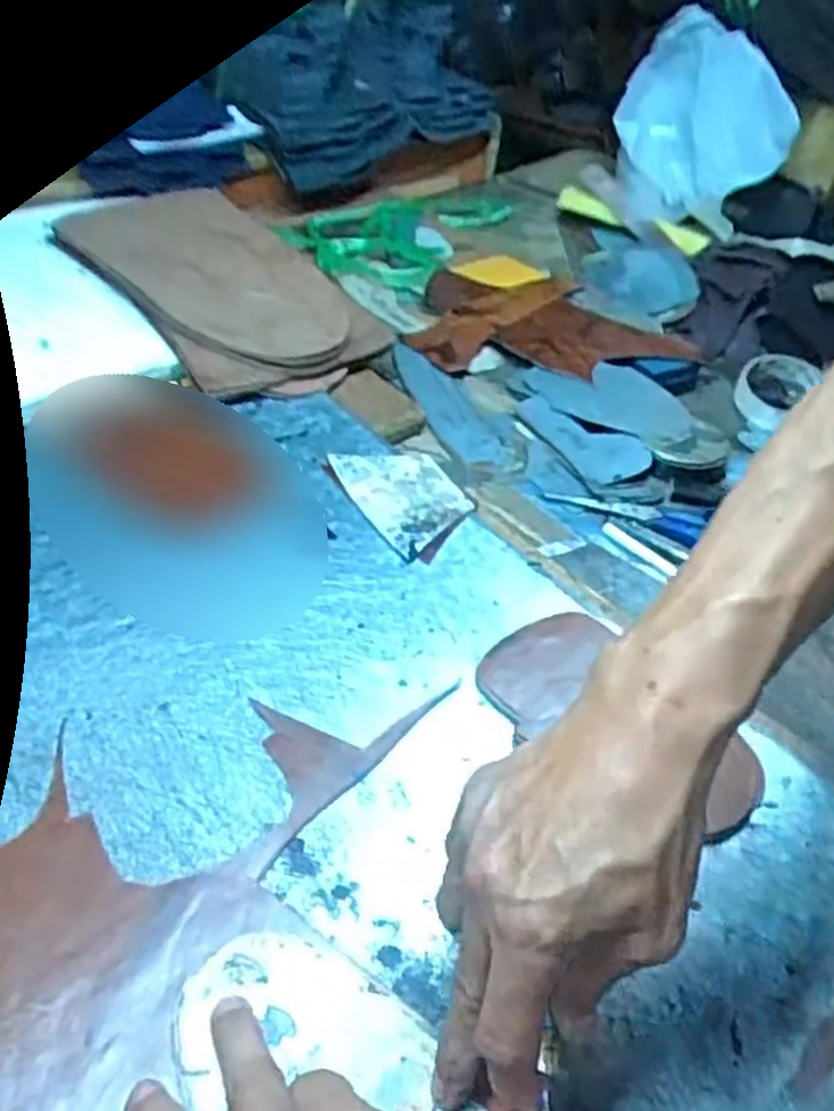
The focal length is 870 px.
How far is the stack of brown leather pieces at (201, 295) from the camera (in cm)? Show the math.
Opposite edges: (52, 226), (392, 343)
True size ≈ 31.9 cm
Size in the image = √((392 − 52)² + (343 − 226)²) = 360 px
Depth = focal length × true size ÷ size in the image = 870 × 31.9 ÷ 360 = 77.1 cm
